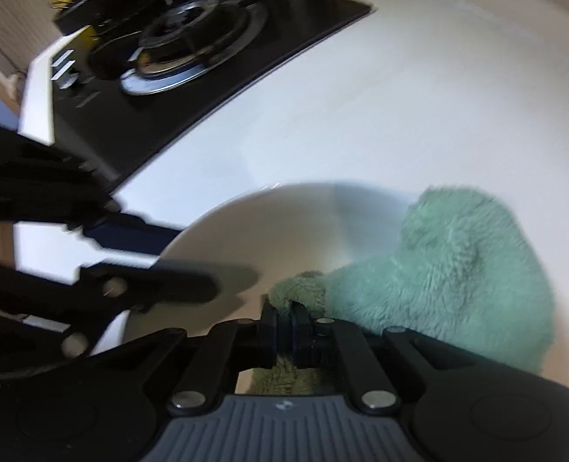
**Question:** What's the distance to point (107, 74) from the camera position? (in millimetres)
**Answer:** Depth: 407 millimetres.

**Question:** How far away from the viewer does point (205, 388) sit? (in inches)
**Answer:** 2.3 inches from the camera.

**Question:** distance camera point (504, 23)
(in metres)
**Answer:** Point (504, 23) sits about 0.258 metres away.

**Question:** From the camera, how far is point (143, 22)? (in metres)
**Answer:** Maybe 0.493 metres.

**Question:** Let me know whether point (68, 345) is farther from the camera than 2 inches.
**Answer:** Yes.

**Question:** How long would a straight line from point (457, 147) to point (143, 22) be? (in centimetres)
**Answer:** Somewhere around 60.1 centimetres.

